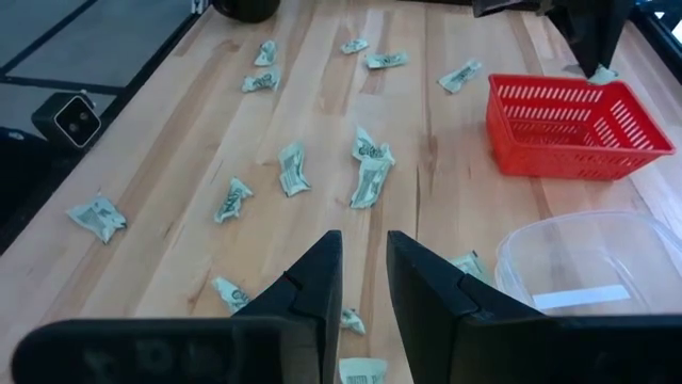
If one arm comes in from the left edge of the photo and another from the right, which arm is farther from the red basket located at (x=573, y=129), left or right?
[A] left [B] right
A
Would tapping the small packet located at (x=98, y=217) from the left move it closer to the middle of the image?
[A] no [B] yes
B
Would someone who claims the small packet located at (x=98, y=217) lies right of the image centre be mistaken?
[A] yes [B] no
A
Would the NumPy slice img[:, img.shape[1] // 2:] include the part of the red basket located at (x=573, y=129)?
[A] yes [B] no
A
